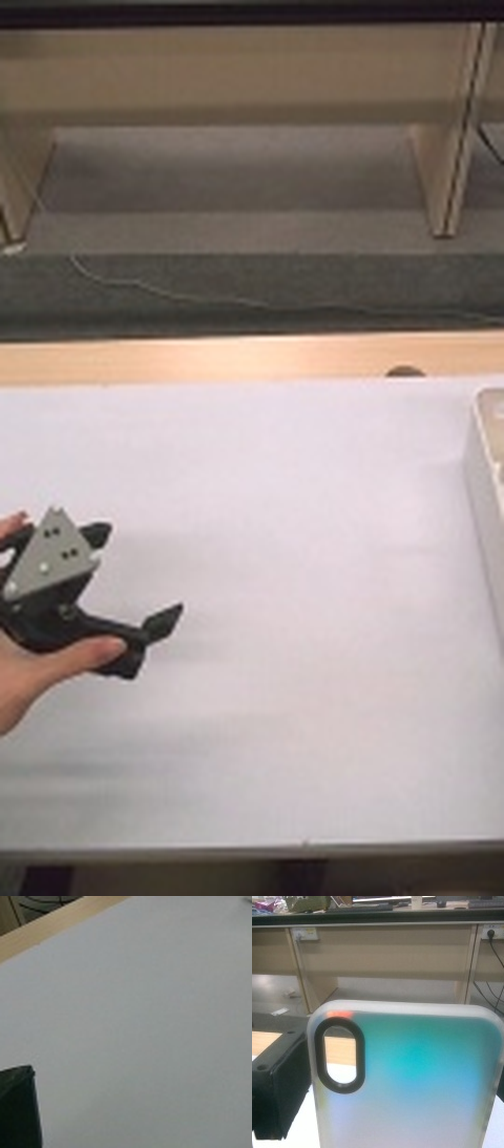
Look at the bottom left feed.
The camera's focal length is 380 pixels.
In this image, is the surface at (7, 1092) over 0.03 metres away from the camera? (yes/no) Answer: yes
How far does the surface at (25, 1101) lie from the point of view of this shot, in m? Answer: The depth is 0.090 metres.
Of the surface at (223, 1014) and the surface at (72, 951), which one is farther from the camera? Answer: My answer is the surface at (72, 951).
